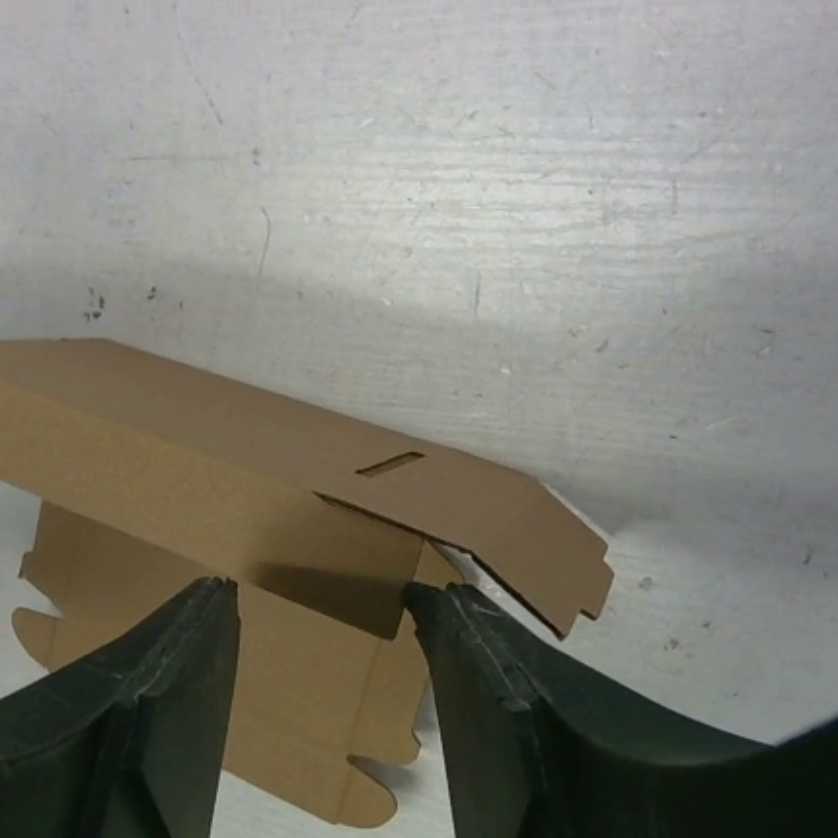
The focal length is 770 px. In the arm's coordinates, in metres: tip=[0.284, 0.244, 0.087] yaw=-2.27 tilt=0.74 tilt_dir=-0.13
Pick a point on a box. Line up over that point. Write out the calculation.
Box: at (172, 472)
Where the gripper would land: (327, 556)
Error right in the image ≈ -0.037 m
Error up in the image ≈ 0.012 m
Image right, in the arm's axes = (cos(yaw), sin(yaw)) = (cos(-2.27), sin(-2.27)) = (-0.644, -0.765)
Image up, in the arm's axes = (-sin(yaw), cos(yaw)) = (0.765, -0.644)
Move = error right × image right + error up × image up = -0.037 × (-0.644, -0.765) + 0.012 × (0.765, -0.644) = (0.033, 0.021) m
Goal = tip + move = (0.284, 0.244) + (0.033, 0.021) = (0.317, 0.265) m
Distance to move = √(0.033² + 0.021²) = 0.039 m
Lined up already (within 0.02 m)? 0.039 ≥ 0.02, so no
